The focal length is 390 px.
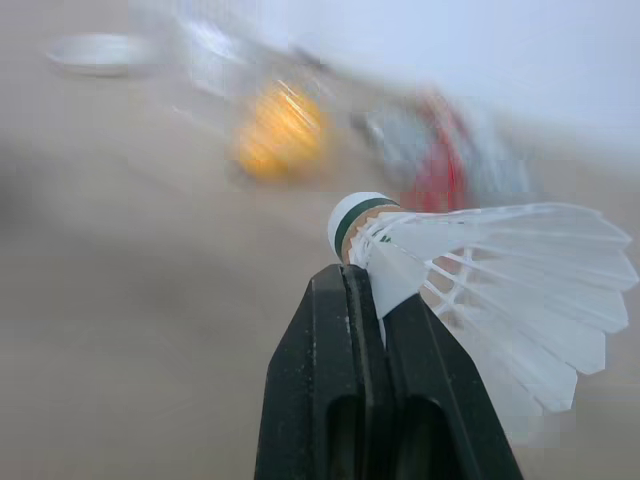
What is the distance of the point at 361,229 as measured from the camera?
10.2 cm

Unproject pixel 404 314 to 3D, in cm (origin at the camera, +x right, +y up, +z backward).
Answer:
(1.4, -1.3, -6.7)

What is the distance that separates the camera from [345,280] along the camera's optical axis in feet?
0.249

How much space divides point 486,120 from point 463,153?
0.056 m

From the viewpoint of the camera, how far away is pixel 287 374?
61 millimetres

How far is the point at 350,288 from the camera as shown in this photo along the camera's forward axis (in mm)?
74

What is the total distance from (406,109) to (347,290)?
347 millimetres

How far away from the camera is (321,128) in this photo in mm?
345

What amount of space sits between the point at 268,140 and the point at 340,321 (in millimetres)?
301

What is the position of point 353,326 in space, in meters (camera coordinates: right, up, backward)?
(0.005, -0.014, -0.066)

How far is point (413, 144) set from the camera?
0.370 meters

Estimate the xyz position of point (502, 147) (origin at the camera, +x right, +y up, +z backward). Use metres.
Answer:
(0.157, 0.081, -0.339)

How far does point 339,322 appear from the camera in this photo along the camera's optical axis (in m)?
0.065

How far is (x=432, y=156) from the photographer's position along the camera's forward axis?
14.39 inches

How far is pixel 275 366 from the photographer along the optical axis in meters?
0.063
